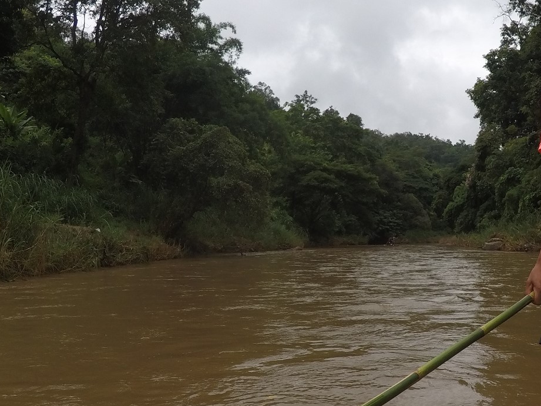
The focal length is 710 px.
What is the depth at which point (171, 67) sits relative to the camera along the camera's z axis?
76.5 ft

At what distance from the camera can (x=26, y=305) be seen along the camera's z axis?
24.8 ft

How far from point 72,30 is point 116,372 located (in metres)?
15.0

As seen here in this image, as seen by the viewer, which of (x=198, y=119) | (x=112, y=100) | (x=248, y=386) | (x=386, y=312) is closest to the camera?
(x=248, y=386)

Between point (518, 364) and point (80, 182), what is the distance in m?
15.6

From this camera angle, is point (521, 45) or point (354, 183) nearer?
point (521, 45)

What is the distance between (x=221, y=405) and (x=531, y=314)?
3.88 metres

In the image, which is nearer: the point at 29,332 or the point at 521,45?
the point at 29,332

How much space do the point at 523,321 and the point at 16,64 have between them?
53.0ft

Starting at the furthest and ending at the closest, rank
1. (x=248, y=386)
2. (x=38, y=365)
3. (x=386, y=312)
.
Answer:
(x=386, y=312), (x=38, y=365), (x=248, y=386)

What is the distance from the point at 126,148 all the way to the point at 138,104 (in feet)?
4.72

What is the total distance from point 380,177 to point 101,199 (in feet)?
85.6

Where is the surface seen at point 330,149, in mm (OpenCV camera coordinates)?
(3462, -2994, 40475)

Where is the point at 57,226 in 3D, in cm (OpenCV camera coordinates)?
(-366, 43, 1305)

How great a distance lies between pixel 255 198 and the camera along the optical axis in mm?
19409

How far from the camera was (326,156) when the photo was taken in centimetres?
3747

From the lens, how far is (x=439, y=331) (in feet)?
17.9

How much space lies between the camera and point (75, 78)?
18504mm

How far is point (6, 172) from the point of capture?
535 inches

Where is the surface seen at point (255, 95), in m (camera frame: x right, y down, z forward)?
(-0.52, -4.24, 28.99)

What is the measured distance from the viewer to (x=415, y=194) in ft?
151

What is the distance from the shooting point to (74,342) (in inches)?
211
